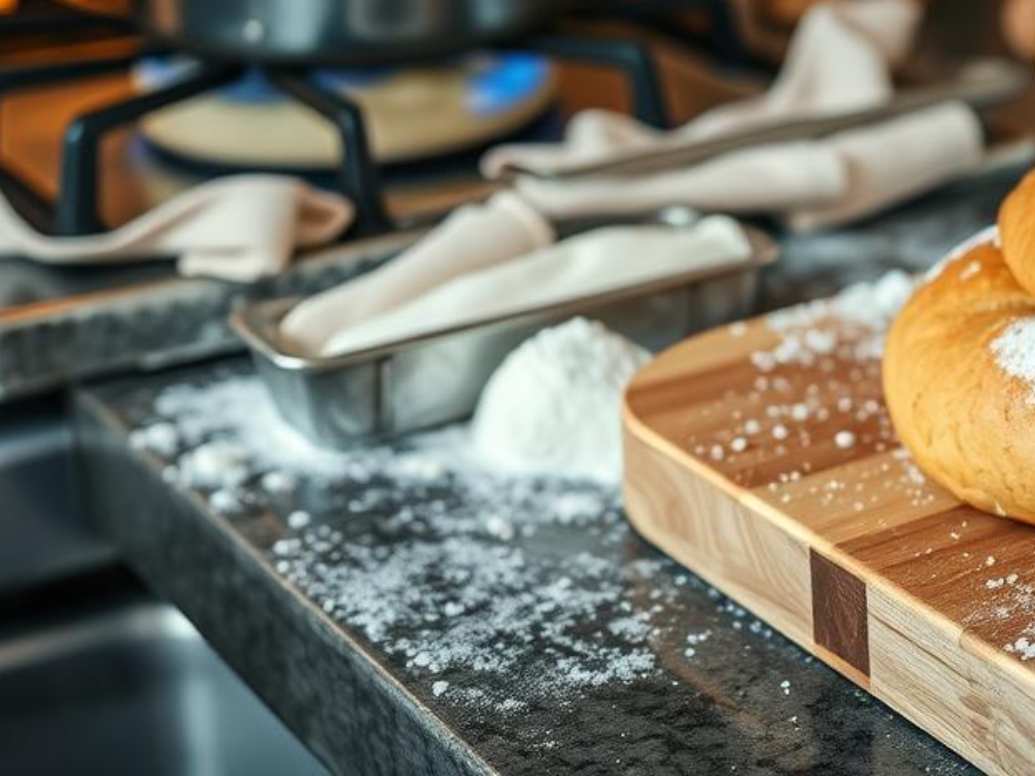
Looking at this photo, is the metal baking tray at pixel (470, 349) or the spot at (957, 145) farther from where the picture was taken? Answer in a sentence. Depth comparison of the metal baking tray at pixel (470, 349) and the spot at (957, 145): the farther is the spot at (957, 145).
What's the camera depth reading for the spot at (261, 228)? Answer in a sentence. The camera is separated from the spot at (261, 228) by 1.40 meters.
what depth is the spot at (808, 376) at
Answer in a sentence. The z-distance from the camera to the spot at (808, 376) is 1.28 meters.
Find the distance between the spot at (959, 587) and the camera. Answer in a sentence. The depth of the spot at (959, 587) is 1.13 meters.
